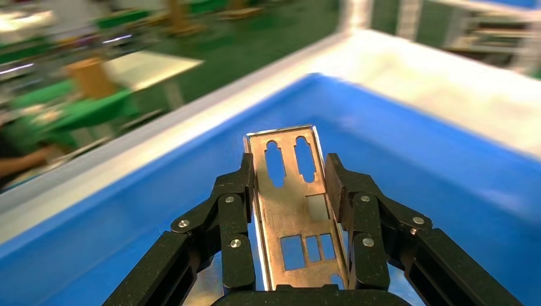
Where along the depth axis is the spot at (223, 169), counting from the camera in centimetres?
40.5
The spot at (231, 232) is how far from the camera in centimetres?
10.2
Camera-to-spot at (195, 112) range in centimetres?
51.9
What's the camera's distance to the spot at (358, 147) in centimetres?
42.1
Where along the depth axis is the spot at (326, 107), counting from the camera in centimetres?
47.0
how far between the spot at (195, 112) and the spot at (231, 232)
Use centimetres.
45.0
